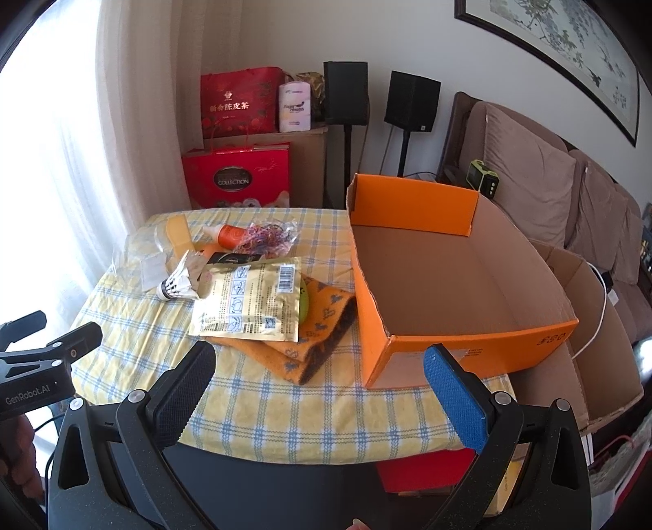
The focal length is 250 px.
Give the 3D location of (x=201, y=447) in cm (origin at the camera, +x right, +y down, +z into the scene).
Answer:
(-11.1, 16.5, 17.3)

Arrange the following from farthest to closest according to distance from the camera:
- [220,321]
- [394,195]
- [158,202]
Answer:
1. [158,202]
2. [394,195]
3. [220,321]

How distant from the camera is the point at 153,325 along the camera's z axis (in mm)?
259

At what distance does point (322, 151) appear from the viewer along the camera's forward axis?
0.691 metres

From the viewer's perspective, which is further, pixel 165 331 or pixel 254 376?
pixel 165 331

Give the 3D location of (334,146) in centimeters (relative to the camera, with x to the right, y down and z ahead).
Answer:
(6.2, -51.1, 94.6)

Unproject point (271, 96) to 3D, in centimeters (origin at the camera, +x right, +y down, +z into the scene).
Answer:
(-13.8, -49.7, 58.1)

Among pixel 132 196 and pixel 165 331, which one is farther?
pixel 132 196

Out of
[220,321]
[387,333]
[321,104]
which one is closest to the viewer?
[387,333]

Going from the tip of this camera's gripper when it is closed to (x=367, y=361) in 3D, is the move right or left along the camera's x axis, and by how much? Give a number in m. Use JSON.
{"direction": "right", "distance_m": 0.042}

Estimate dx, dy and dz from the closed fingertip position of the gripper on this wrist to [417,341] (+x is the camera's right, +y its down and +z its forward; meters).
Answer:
(0.064, 0.011, 0.025)

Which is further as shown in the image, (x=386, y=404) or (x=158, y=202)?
(x=158, y=202)

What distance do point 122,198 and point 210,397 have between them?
1.408 feet

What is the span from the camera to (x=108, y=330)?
0.807 feet

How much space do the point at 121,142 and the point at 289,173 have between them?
17.72 inches

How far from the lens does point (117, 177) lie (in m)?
0.344

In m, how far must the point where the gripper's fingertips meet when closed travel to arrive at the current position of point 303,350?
0.097

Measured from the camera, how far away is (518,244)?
0.928 feet

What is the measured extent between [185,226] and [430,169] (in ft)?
3.513

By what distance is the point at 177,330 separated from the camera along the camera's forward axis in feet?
0.846

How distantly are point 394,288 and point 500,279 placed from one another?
0.614 feet

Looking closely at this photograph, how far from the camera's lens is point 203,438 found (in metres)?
0.173

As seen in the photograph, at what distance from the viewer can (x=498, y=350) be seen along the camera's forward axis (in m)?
0.168

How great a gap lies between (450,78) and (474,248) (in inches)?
34.93

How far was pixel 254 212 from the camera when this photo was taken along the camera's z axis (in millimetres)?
458

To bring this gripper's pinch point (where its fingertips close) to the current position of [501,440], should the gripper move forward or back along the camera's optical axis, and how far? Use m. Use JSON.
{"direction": "back", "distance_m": 0.088}

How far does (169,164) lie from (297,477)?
2.140 ft
